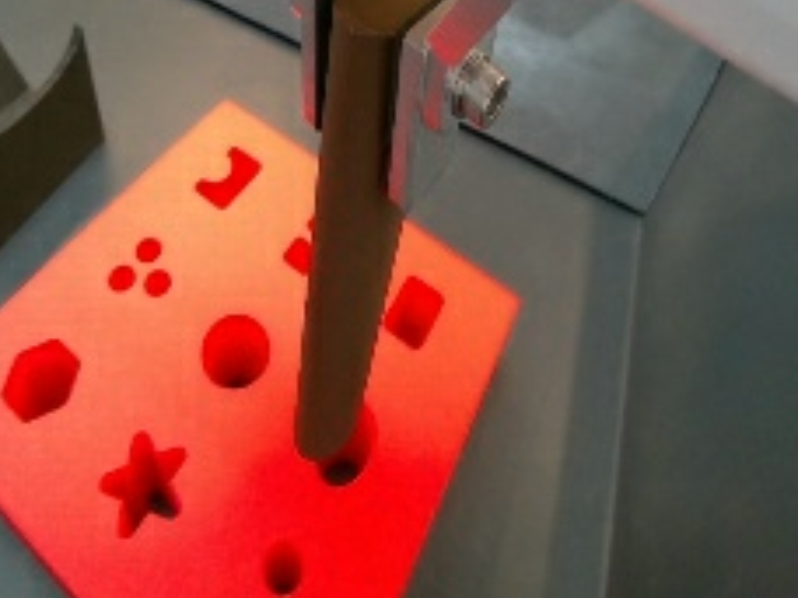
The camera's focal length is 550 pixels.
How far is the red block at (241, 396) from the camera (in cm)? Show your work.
Actual span ≈ 22.4 cm
Edge pixels: (85, 233), (409, 572)
Span in pixels = √((409 - 85)² + (572 - 233)²) = 469 px
Depth = focal length · actual span / span in pixels = 550 · 22.4 / 469 = 26.3 cm
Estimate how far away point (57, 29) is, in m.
0.50
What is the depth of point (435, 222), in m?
0.42
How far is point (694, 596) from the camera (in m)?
0.24
